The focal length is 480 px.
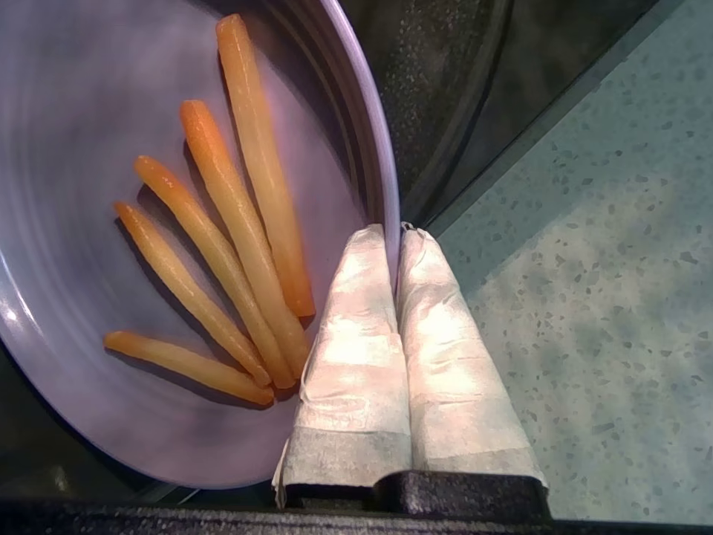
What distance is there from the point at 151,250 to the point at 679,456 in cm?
20.5

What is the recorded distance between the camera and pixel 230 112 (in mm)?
160

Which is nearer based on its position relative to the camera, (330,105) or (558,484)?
(330,105)

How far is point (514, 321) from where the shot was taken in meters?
0.19

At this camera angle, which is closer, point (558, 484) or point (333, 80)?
point (333, 80)

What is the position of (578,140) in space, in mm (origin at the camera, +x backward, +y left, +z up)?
(-169, -78, 44)

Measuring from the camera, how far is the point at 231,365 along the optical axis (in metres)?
0.18

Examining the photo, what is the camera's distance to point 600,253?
0.17 meters

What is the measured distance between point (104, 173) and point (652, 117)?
0.653ft

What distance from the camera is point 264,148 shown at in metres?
0.15

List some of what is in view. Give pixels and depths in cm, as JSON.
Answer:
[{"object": "pale lavender plate", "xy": [51, 245], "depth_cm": 19.0}]

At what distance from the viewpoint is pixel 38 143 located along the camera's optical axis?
0.18 metres

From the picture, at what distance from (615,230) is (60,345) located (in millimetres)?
217

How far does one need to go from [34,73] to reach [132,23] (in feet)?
0.14

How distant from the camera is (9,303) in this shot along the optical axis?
0.19 metres

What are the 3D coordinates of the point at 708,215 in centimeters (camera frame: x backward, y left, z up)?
(-15.4, -11.2, 1.7)

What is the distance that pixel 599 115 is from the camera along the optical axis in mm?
165
